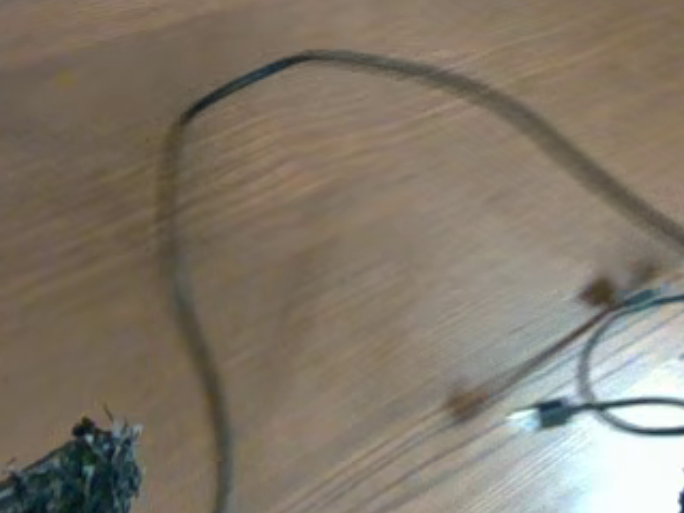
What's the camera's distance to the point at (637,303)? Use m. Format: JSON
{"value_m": 0.408}
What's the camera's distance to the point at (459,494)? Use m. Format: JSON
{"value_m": 0.353}
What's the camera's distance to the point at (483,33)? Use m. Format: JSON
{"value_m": 0.415}
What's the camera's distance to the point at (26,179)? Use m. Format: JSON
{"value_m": 0.326}
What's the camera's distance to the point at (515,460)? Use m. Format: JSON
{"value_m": 0.365}
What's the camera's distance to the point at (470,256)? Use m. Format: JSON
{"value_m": 0.381}
